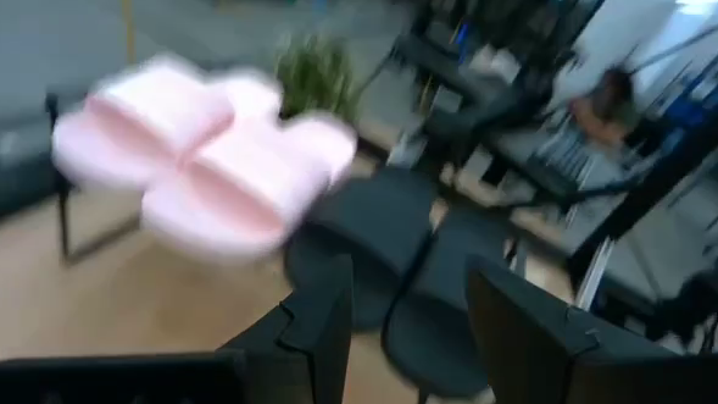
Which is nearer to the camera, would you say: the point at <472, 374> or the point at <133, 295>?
For the point at <472, 374> versus the point at <133, 295>, closer to the camera is the point at <472, 374>.
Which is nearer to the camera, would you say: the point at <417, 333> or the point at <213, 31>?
For the point at <417, 333> versus the point at <213, 31>, closer to the camera is the point at <417, 333>.
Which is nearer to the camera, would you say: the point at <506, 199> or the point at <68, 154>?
For the point at <506, 199> versus the point at <68, 154>, closer to the camera is the point at <68, 154>.
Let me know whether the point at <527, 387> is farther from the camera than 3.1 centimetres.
yes
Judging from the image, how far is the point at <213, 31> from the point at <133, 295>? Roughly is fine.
A string stretched from the point at <213, 31> to the point at <133, 295> would measure 256 centimetres.
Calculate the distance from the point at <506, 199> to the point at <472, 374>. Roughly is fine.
In the real scene, the point at <506, 199> and the point at <472, 374> are separated by 64 centimetres, point to point.
